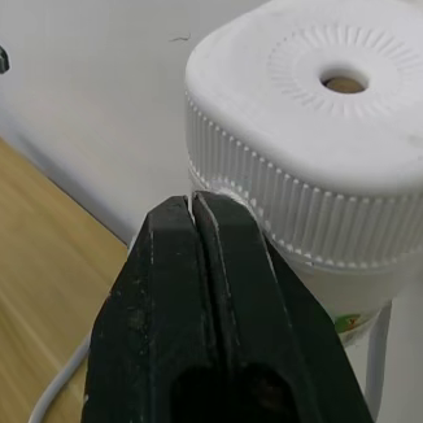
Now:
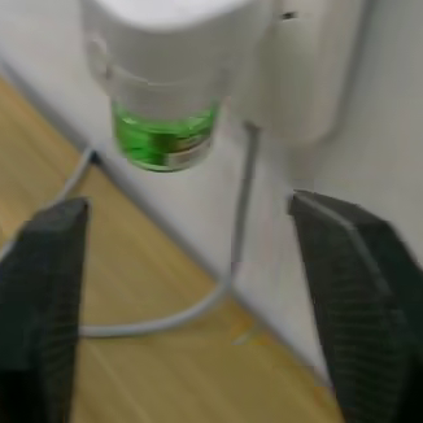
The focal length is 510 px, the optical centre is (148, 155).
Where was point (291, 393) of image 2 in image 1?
out of view
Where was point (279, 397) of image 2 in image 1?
out of view
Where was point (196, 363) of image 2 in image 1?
out of view
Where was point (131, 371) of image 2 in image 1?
out of view
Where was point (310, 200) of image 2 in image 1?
on the gripper
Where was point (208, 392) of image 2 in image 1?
out of view
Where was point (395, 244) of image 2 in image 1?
on the gripper
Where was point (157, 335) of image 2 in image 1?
out of view
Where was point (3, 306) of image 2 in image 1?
on the gripper
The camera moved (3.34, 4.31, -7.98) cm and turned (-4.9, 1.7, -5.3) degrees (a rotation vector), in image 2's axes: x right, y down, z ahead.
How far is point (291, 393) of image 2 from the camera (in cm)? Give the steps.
In image 1: out of view, so can't triangulate
Estimated depth ≈ 36.4 cm
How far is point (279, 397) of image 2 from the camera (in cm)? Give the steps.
In image 1: out of view, so can't triangulate
Estimated depth ≈ 36.2 cm
